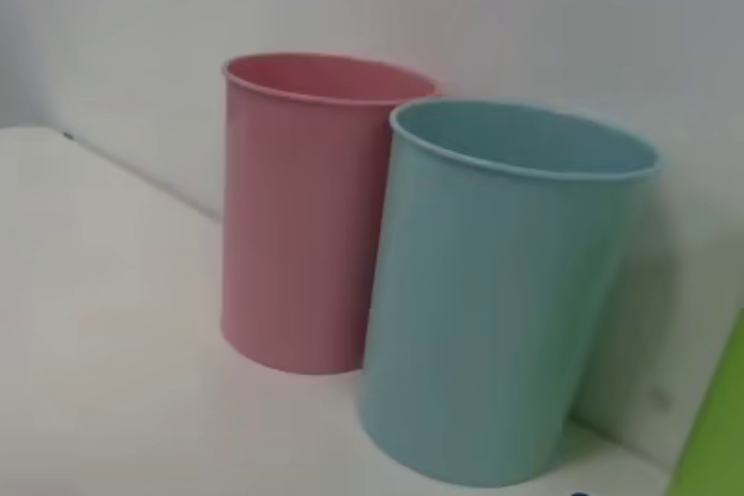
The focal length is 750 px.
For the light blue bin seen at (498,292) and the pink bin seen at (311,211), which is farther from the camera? pink bin
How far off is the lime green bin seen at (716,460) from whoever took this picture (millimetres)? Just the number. 364
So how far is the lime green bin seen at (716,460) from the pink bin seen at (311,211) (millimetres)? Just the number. 293
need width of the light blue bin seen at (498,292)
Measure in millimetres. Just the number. 143
